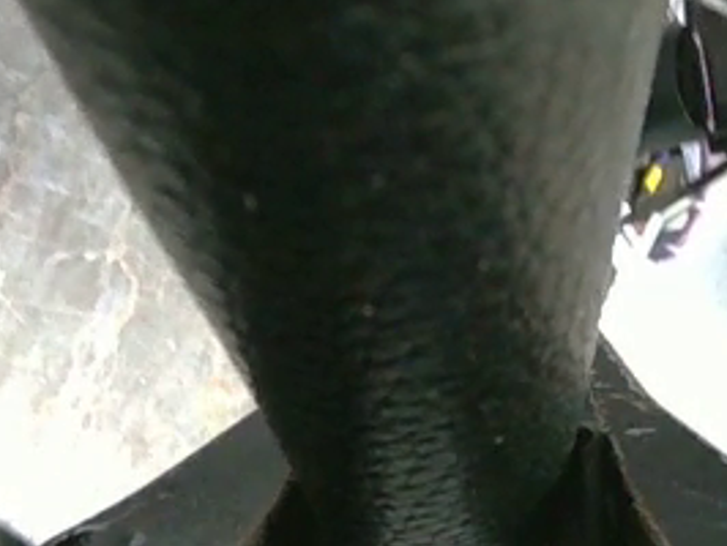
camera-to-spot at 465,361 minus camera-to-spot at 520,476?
-22 mm
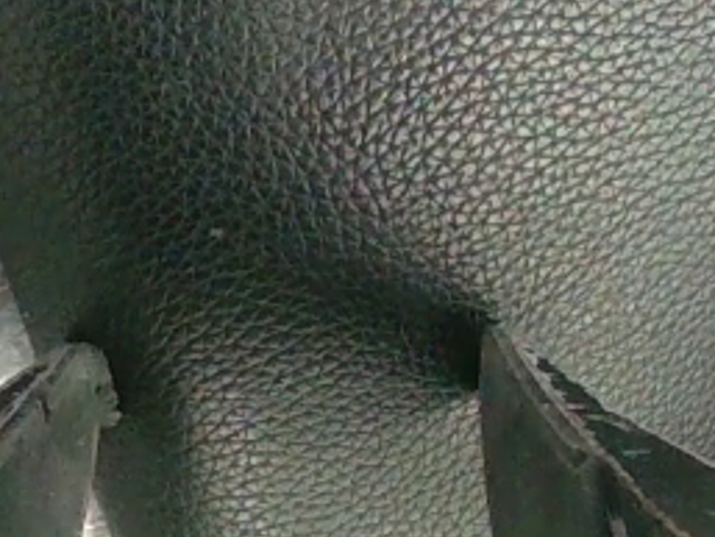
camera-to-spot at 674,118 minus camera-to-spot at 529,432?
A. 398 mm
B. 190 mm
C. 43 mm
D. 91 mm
C
